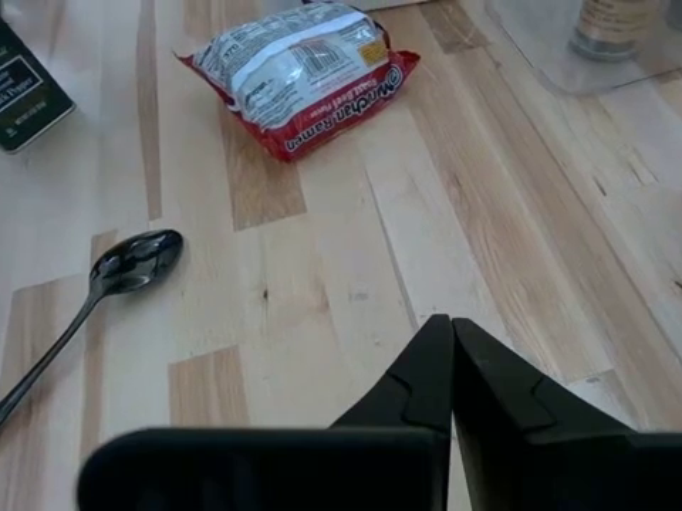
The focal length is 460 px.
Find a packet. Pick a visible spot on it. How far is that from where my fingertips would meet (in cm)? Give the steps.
Where the fingertips would meet: at (454, 337), depth ≈ 10.9 cm
Packet: at (303, 70), depth ≈ 29.3 cm
Forward = object depth - fingertip depth = 29.3 - 10.9 = 18.4 cm
Right of the fingertips ≈ -7.8 cm
Down from the fingertips ≈ -13.9 cm
Total distance = √(forward² + right² + down²) = √(18.4² + (-7.8)² + (-13.9)²) = 24.3 cm
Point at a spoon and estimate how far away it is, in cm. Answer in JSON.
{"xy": [135, 263], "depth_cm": 26.1}
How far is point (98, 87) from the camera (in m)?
0.356
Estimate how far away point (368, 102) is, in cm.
31.7
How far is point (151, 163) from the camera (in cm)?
31.4
